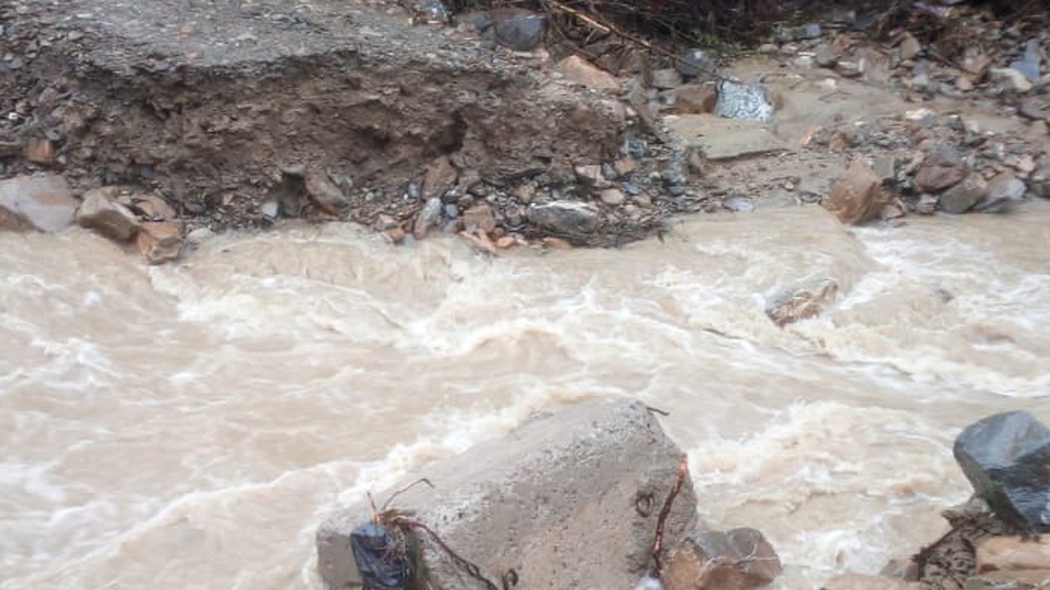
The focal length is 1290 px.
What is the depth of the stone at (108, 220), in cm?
659.4
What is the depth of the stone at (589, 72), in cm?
760.9
